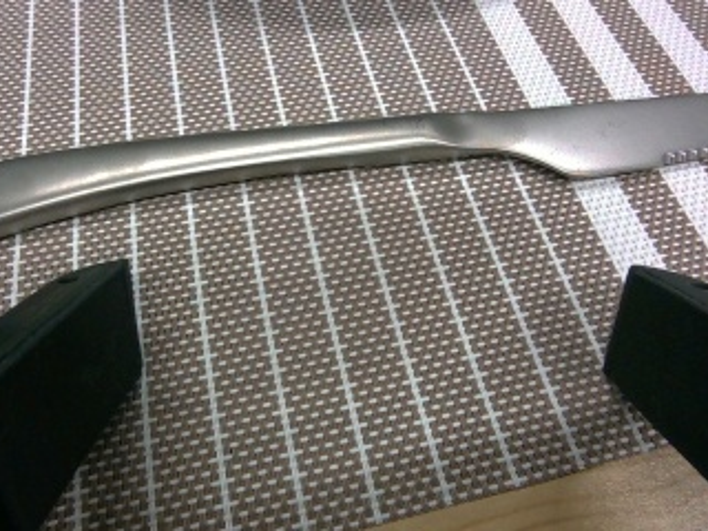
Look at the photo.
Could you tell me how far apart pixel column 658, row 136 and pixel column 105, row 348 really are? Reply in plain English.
approx 0.130 m
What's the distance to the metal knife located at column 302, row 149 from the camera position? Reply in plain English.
0.110 m from the camera.
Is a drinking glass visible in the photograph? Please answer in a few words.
No, none is visible.
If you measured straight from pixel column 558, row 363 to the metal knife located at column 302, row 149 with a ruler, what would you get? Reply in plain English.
They're about 0.071 m apart.
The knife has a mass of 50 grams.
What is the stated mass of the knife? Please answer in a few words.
50 grams
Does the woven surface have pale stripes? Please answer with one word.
Yes
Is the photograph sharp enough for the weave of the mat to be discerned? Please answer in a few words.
Yes, the weave is discernible.
